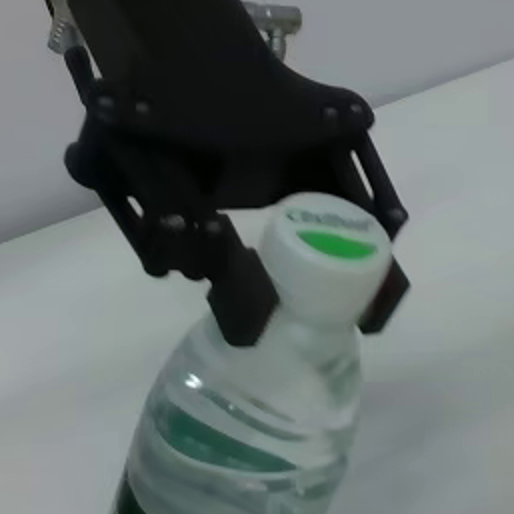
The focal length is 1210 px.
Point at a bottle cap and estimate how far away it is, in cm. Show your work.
Pixel: (325, 247)
Opposite edges: (266, 231), (379, 287)
Span in pixels = √((379 − 266)² + (287 − 231)²) = 126 px
Real span ≈ 3.3 cm
Depth = focal length × real span ÷ span in pixels = 1210 × 3.3 ÷ 126 = 31.7 cm
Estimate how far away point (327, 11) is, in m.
0.871
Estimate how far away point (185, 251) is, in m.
0.309
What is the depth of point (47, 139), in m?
0.855
